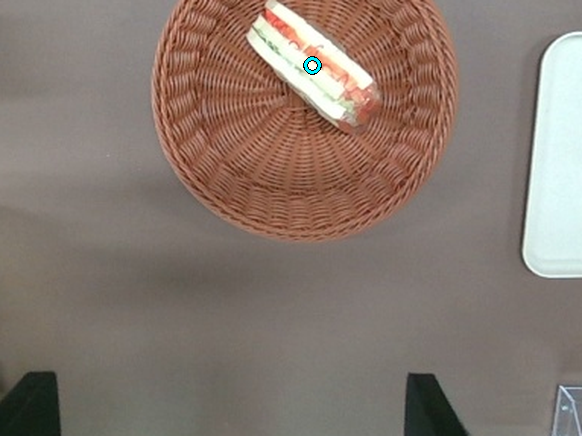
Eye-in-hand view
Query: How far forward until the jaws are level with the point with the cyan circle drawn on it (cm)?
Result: 37.0 centimeters
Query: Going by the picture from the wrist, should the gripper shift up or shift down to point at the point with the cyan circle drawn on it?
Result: Up
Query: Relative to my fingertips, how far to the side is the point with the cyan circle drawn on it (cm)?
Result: 4.2 centimeters right
